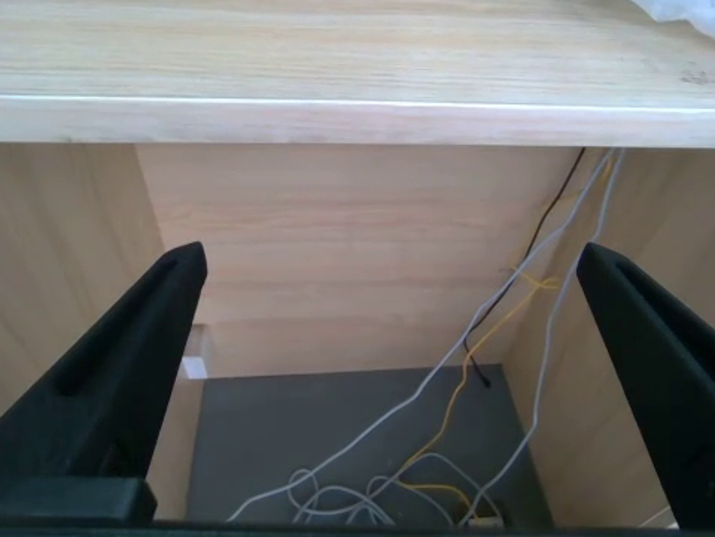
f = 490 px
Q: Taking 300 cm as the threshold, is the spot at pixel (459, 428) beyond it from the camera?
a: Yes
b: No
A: b: No
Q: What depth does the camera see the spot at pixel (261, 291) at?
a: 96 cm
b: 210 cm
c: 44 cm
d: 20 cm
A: a: 96 cm
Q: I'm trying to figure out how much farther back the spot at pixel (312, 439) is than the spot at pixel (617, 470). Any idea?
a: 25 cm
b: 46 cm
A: a: 25 cm
